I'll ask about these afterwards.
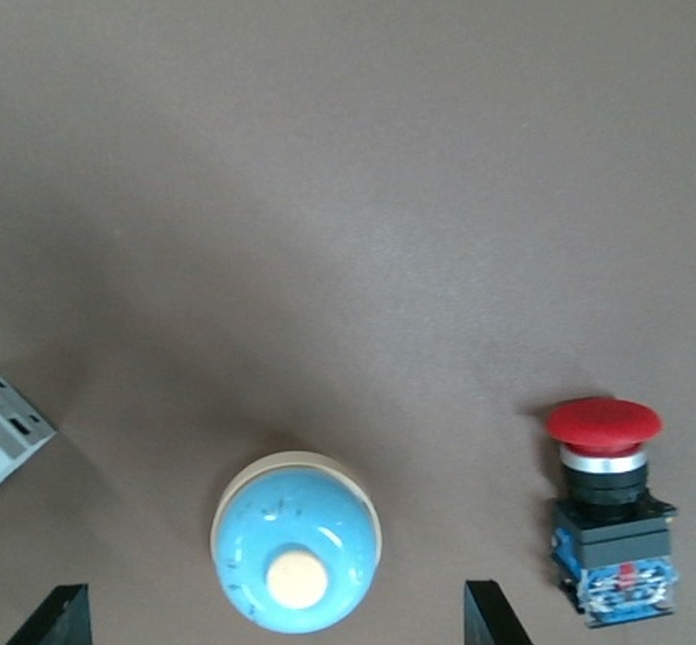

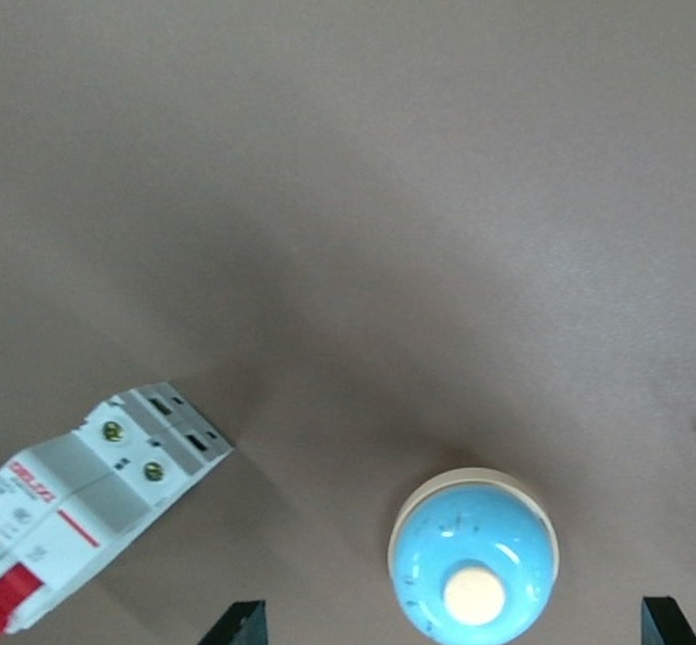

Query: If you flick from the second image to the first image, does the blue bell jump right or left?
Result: Left
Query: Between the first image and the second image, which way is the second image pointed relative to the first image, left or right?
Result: Left
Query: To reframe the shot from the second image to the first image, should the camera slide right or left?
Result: Right
